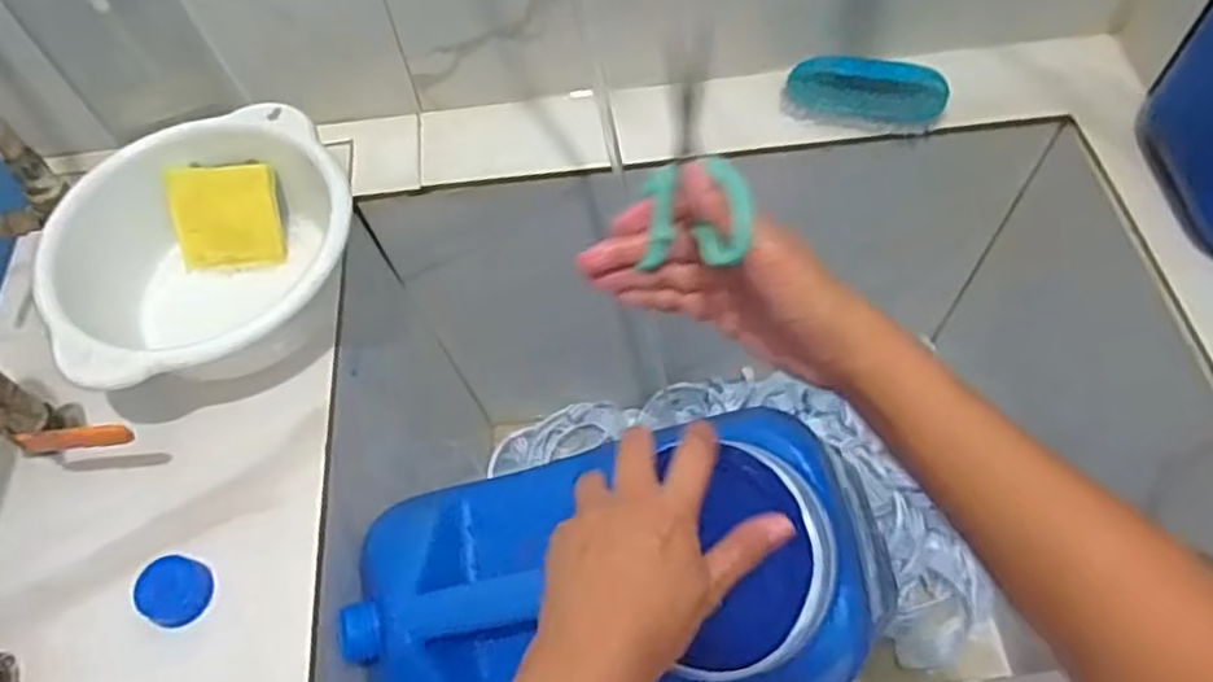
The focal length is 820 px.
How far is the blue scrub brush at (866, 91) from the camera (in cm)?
64.9
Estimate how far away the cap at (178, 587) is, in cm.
49.3
